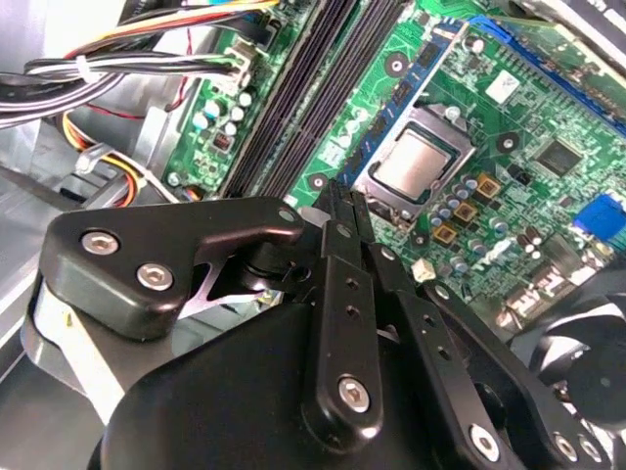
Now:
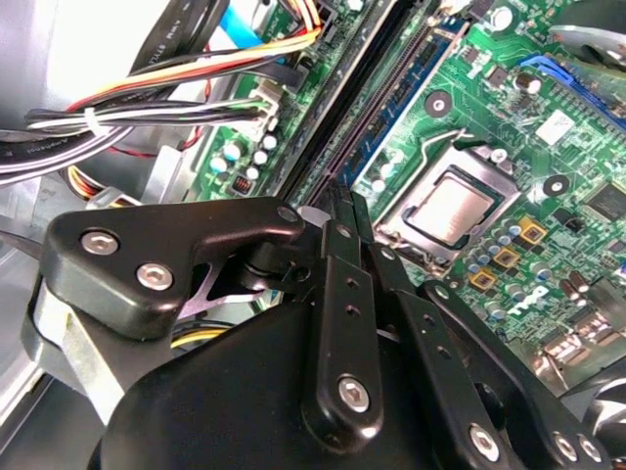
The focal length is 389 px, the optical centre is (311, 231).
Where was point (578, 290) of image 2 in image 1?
[532, 242]
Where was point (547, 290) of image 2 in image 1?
[506, 245]
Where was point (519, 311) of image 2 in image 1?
[483, 267]
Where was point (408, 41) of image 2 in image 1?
[367, 7]
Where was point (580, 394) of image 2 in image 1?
[530, 333]
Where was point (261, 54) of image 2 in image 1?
[231, 9]
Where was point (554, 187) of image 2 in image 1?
[505, 144]
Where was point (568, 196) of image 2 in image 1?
[519, 153]
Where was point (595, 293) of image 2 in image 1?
[550, 248]
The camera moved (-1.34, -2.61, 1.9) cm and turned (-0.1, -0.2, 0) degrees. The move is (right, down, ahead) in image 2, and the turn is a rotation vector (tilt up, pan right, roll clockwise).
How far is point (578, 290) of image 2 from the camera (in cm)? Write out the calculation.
Match in image 1: (532, 242)
Lens distortion: small
With the camera's turn undone = (532, 242) rotated by (0.1, 0.2, 0) degrees = (534, 241)
Disparity in y = 241 - 290 = -49 px
Pixels from centre = 241 - 231 = 10 px
Depth = (focal length × move down - pixels from centre × move ahead) / disparity = (389 × (-2.61) - 10 × 1.9) / (-49) = (-1015.29 - 19) / (-49) = -1034.29 / (-49) = 21.1 cm
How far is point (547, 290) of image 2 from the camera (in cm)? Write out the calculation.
Match in image 1: (506, 245)
Lens distortion: small
With the camera's turn undone = (506, 245) rotated by (0.1, 0.2, 0) degrees = (508, 244)
Disparity in y = 244 - 290 = -46 px
Pixels from centre = 244 - 231 = 13 px
Depth = (focal length × move down - pixels from centre × move ahead) / disparity = (389 × (-2.61) - 13 × 1.9) / (-46) = (-1015.29 - 24.7) / (-46) = -1039.99 / (-46) = 22.6 cm
